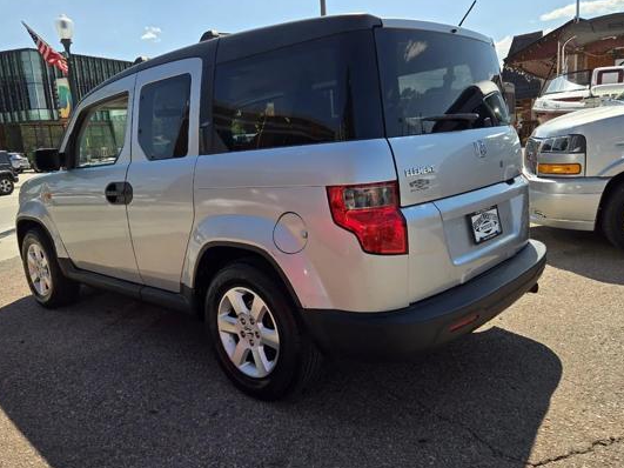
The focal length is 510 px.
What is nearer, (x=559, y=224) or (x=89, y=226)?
(x=89, y=226)

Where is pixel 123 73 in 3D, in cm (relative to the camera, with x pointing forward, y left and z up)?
(368, 138, 118)

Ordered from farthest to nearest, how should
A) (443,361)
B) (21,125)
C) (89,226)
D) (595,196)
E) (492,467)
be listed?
1. (21,125)
2. (595,196)
3. (89,226)
4. (443,361)
5. (492,467)

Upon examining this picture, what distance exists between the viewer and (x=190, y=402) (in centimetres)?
291

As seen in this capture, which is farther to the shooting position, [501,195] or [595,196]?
[595,196]

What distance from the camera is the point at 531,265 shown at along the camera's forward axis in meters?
3.00

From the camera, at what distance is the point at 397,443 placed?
95.7 inches

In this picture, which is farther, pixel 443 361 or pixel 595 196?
pixel 595 196

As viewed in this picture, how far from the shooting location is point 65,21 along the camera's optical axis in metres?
10.0

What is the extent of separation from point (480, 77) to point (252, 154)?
1.45 m

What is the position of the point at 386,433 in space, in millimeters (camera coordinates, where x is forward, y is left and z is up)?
(2516, -361, -974)

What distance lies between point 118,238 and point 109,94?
1072 millimetres

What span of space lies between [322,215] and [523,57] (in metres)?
20.9

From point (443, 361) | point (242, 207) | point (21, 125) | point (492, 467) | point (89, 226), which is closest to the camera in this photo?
point (492, 467)

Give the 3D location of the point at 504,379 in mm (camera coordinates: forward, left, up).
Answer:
(2960, -1098, -828)

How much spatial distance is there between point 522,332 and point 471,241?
1.28m

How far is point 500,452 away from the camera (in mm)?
2333

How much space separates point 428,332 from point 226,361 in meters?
1.27

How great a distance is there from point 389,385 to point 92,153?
2808 millimetres

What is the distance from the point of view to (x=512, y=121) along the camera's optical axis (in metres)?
3.55

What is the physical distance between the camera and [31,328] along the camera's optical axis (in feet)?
14.2

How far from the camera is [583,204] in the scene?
4.99 metres

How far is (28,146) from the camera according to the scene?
45.2 m
